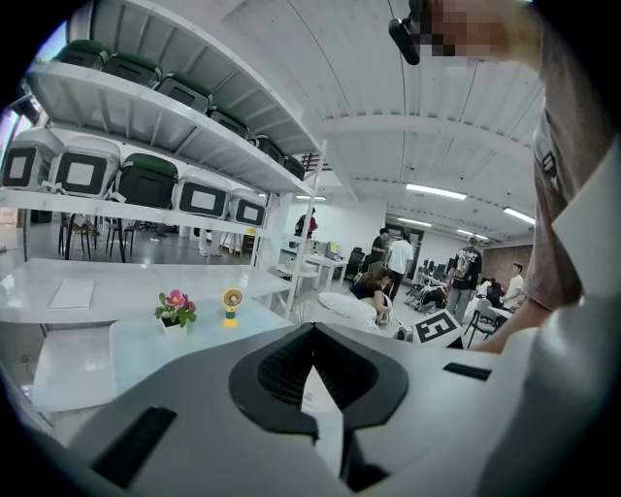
Measured from the camera, pixel 284,187 is 4.0 ft away.
Seen from the camera, pixel 339,127 lies at a depth of 5.9 ft.
From the camera's viewpoint, the farther of pixel 356,142 and pixel 314,166 is pixel 314,166.
The camera is separated from pixel 347,177 by 11.3 ft.
The camera sees pixel 362,215 at a depth of 14.9 ft.
The scene depth at pixel 351,272 is 14.1 ft.
The distance from pixel 351,272 to pixel 284,187 is 11.8 ft.
The distance of pixel 362,215 from pixel 339,127 is about 10.2 ft.
